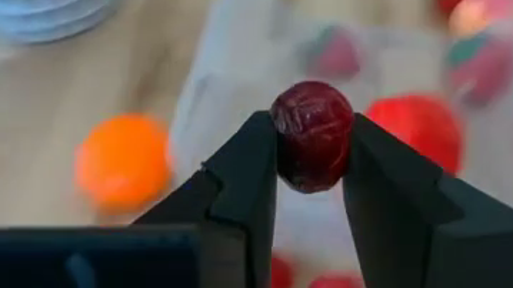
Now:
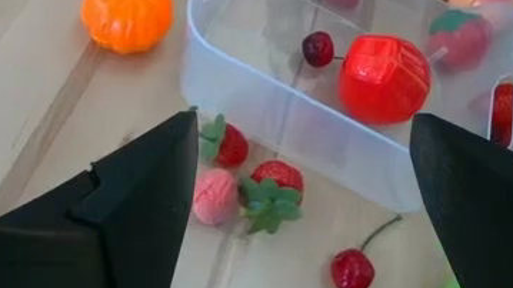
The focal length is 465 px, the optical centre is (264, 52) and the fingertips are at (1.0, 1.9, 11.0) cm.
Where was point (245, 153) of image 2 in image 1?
[289, 278]
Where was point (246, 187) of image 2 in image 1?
out of view
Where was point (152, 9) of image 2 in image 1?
[148, 151]
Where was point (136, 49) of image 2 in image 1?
[144, 196]
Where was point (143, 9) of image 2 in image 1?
[139, 154]
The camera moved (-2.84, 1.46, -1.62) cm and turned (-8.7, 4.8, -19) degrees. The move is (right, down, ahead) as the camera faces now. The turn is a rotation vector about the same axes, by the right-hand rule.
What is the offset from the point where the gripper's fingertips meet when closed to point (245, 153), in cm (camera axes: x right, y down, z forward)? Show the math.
In image 1: (289, 278)
Lens distortion: small
Without the rotation = (289, 278) rotated by (8.7, -4.8, 19) degrees = (191, 188)
Shift in x = 191 - 245 = -54 px
Pixels from centre = 191 - 264 = -73 px
Depth = (focal length · move right - pixels from centre · move ahead) / shift = (465 · (-2.84) - (-73) · (-1.62)) / (-54) = (-1320.6 - 118.26) / (-54) = -1438.86 / (-54) = 26.6 cm
Right of the camera = (x - centre x) · depth / focal length = (245 - 264) · 26.6 / 465 = -1.1 cm
Down from the camera = (y - centre y) · depth / focal length = (153 - 52) · 26.6 / 465 = 5.8 cm
From the fingertips = (right, down, depth) - fingertips = (-1.1, 5.8, 26.6) - (1.0, 1.9, 11.0) = (-2.1, 3.9, 15.6) cm
Is that point where the fingertips would close? no
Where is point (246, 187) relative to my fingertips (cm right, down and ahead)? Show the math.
In image 1: out of view, so can't triangulate
Estimated depth ≈ 24.9 cm
Right of the camera = (x - centre x) · depth / focal length = (246 - 264) · 24.9 / 465 = -1.0 cm
Down from the camera = (y - centre y) · depth / focal length = (187 - 52) · 24.9 / 465 = 7.2 cm
From the fingertips = (right, down, depth) - fingertips = (-1.0, 7.2, 24.9) - (1.0, 1.9, 11.0) = (-2.0, 5.3, 13.9) cm
Is that point where the fingertips would close? no
